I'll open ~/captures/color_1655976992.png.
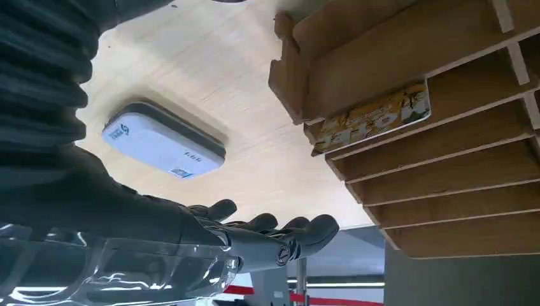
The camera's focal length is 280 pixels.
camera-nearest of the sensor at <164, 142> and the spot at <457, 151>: the spot at <457, 151>
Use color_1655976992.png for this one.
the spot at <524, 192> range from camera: 154 millimetres
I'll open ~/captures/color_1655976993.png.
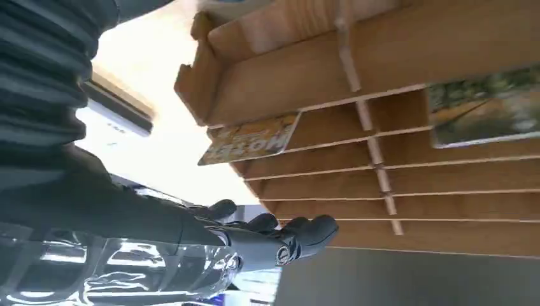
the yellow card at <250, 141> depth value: 144 millimetres
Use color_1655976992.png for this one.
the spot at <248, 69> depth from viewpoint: 240 millimetres
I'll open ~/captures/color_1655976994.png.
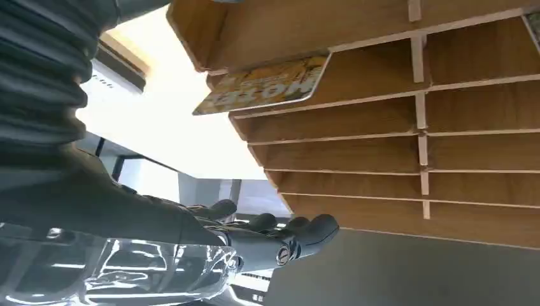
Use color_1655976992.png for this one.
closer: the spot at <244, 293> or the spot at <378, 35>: the spot at <378, 35>
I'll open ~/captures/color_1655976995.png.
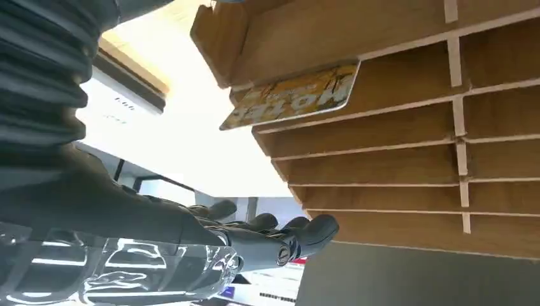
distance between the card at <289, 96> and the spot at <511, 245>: 151 millimetres
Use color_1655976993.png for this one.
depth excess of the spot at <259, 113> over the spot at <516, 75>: 57 millimetres
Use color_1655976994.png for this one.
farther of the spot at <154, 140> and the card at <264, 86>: the spot at <154, 140>
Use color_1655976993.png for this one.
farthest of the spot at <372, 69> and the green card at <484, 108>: the spot at <372, 69>
